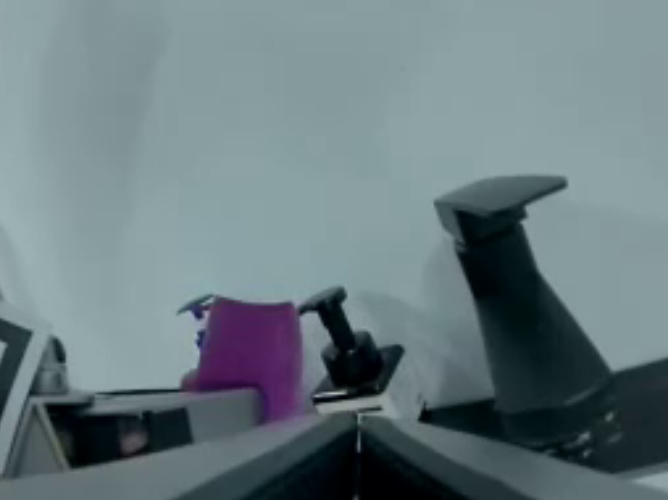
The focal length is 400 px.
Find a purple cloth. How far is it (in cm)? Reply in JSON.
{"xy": [251, 348], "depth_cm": 22.6}
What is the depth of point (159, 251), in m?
0.438
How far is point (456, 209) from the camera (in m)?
0.221
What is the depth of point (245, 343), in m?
0.226
